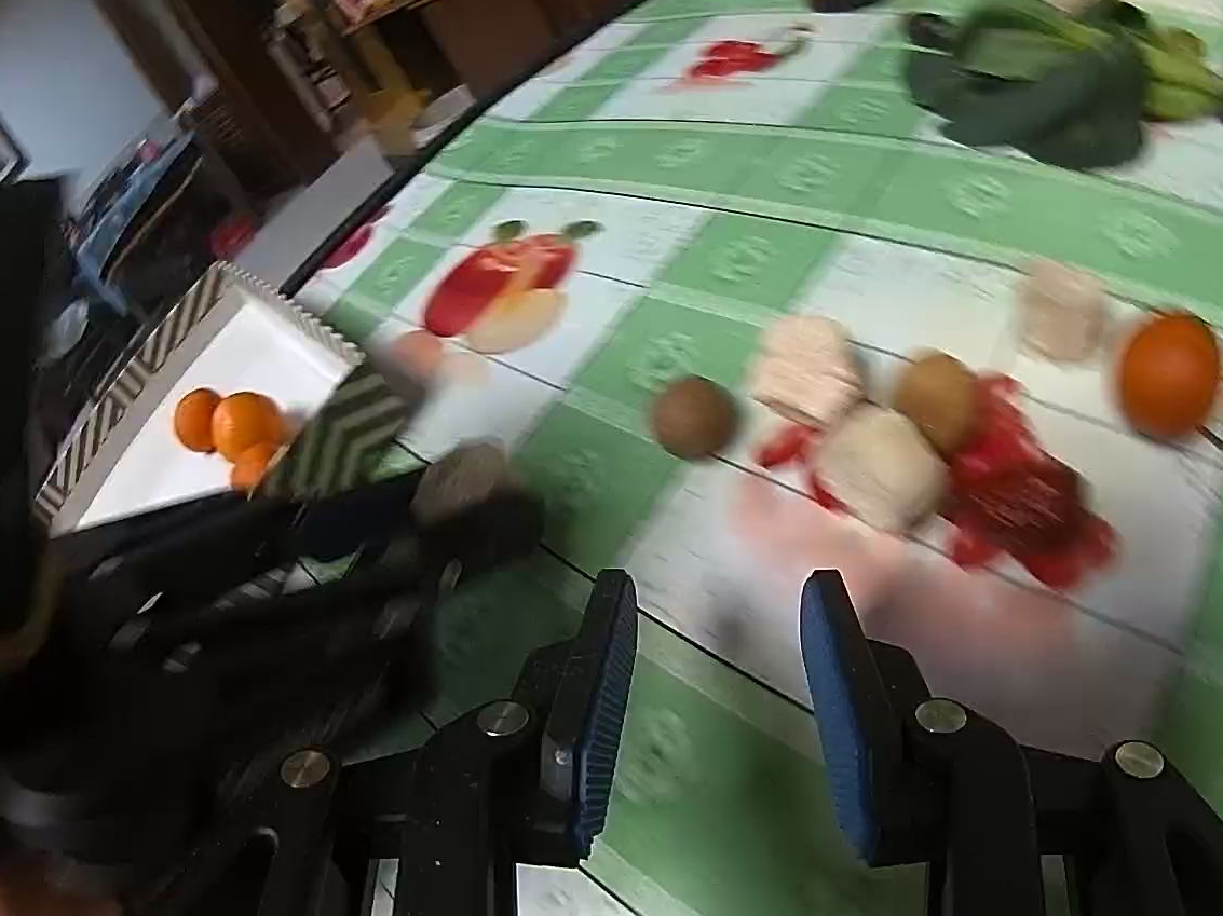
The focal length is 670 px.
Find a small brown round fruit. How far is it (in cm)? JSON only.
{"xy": [692, 419], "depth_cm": 17.4}
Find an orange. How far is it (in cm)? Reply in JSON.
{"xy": [243, 423], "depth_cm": 22.8}
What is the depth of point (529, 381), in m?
0.230
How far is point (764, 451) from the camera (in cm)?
18.0
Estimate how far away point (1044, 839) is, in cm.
6.2
